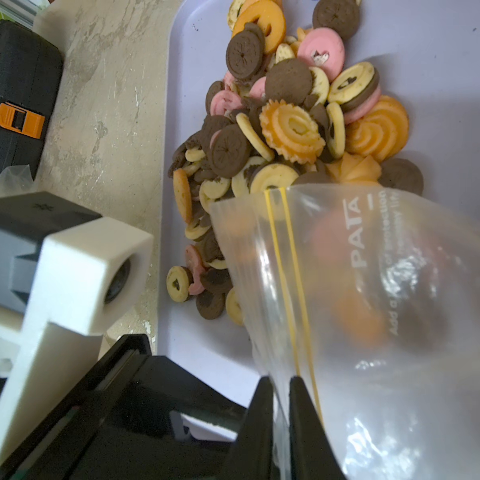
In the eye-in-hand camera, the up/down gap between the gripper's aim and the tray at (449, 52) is 4.3 inches up.
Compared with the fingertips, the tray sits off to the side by 3.8 inches right.
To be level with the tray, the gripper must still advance 4.7 inches.
